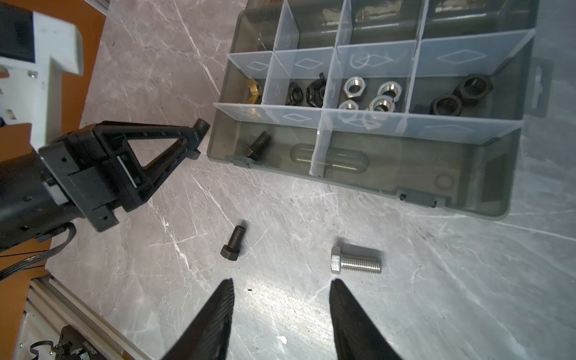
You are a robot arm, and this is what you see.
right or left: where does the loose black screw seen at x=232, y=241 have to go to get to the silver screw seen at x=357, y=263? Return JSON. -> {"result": "right"}
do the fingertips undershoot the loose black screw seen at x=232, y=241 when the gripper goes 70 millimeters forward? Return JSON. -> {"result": true}
